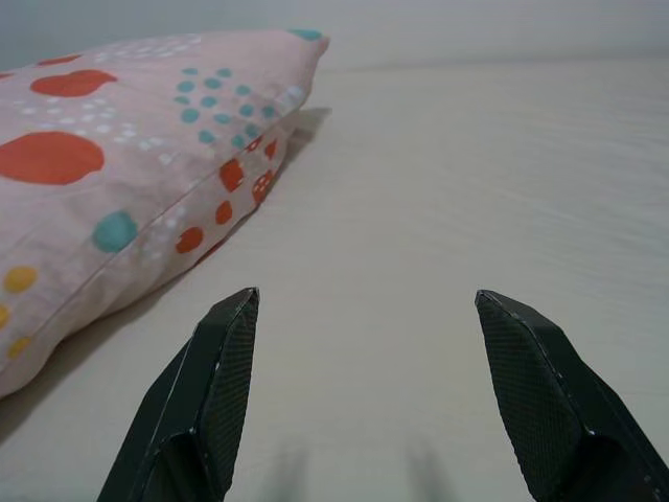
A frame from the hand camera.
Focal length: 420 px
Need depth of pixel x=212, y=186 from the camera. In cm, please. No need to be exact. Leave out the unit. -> 34
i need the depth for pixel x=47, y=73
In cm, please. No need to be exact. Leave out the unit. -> 37
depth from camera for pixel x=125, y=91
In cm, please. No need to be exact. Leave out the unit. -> 34
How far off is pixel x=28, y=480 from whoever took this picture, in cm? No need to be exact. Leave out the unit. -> 23
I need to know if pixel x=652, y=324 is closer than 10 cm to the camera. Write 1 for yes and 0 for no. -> 0
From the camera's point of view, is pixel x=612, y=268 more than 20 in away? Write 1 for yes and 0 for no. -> 0
